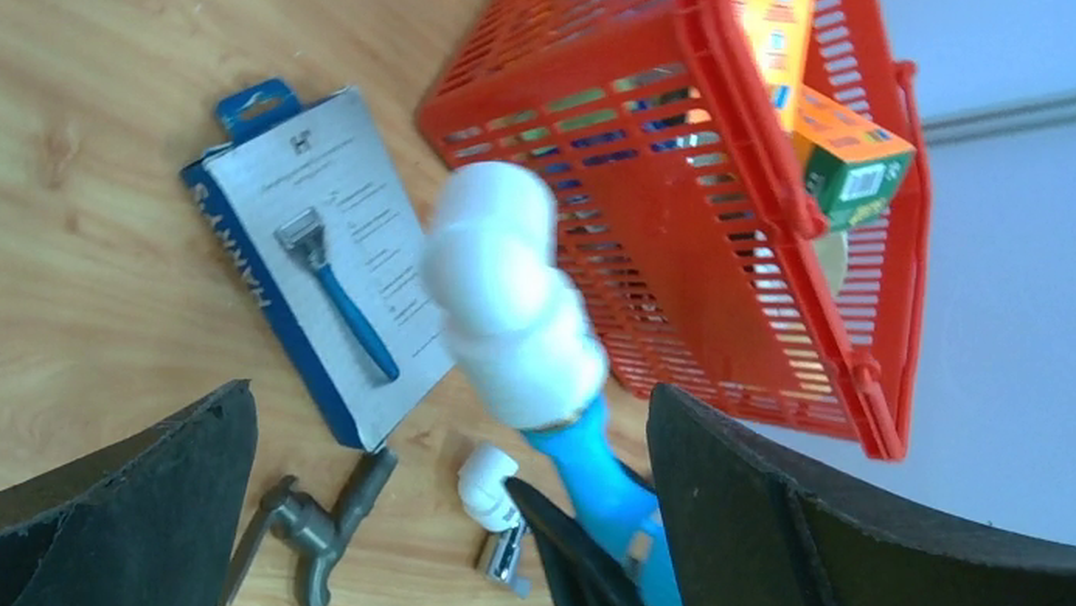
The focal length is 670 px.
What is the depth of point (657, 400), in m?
0.14
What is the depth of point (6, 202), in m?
0.30
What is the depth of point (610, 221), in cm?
45.7
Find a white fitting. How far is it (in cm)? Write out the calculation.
Pixel: (480, 488)
Endpoints: (486, 443), (491, 530)
Apparent span = √((491 − 486)² + (530 − 443)²) = 87 px
True span ≈ 6.6 cm
Distance from the camera = focal length × true span ÷ apparent span = 670 × 6.6 ÷ 87 = 50.8 cm
